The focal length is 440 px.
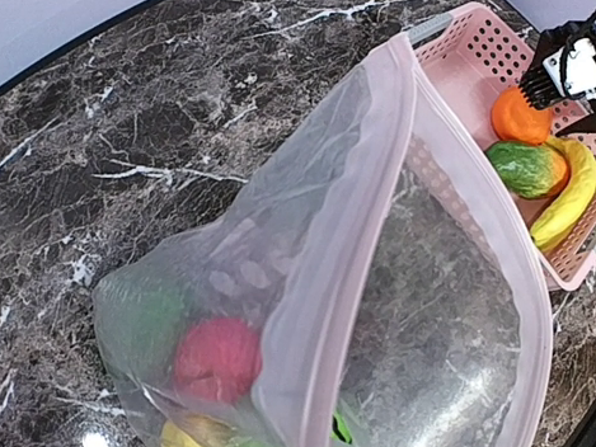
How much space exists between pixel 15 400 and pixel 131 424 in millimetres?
116

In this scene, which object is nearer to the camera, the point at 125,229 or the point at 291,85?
the point at 125,229

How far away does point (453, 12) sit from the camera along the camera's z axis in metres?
0.43

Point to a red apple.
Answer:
(217, 360)

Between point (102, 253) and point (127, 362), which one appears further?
point (102, 253)

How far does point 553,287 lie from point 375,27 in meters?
0.37

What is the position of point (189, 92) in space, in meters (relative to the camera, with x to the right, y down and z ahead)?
(-0.115, -0.140, 0.441)

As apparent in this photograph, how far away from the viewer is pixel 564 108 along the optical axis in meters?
0.44

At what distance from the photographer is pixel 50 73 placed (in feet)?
1.40

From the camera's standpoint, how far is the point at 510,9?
0.58 meters

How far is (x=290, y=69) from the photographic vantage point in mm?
469

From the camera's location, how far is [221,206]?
1.329ft

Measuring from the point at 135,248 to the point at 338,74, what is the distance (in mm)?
289

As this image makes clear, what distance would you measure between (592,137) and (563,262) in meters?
0.16

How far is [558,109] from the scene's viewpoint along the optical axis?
45.0 centimetres

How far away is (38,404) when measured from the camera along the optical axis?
320 millimetres

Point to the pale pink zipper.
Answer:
(367, 255)

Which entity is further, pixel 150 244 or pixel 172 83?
pixel 172 83

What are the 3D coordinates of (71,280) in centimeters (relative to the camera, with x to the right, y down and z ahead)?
(-20.7, 4.9, 36.1)
